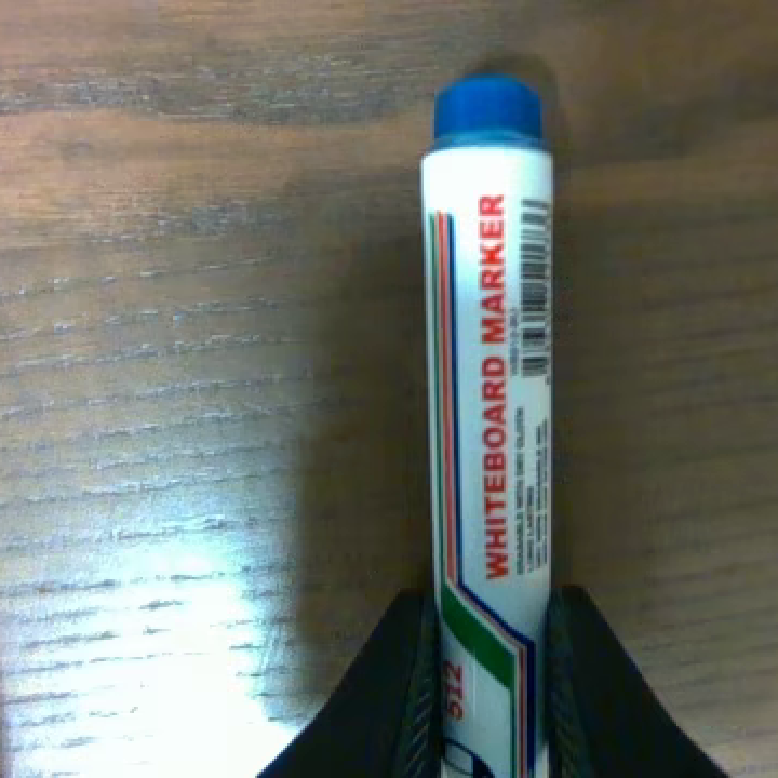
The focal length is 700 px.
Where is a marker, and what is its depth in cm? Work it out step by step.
Position in the image: (487, 165)
Edges: (431, 426), (550, 426)
Size in pixels = 550 - 431 = 119 px
Real size ~ 1.4 cm
Distance = focal length * real size / size in pixels = 700 * 1.4 / 119 = 8.2 cm
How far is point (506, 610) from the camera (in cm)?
8.3
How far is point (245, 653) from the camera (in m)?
0.098
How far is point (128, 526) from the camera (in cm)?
9.6
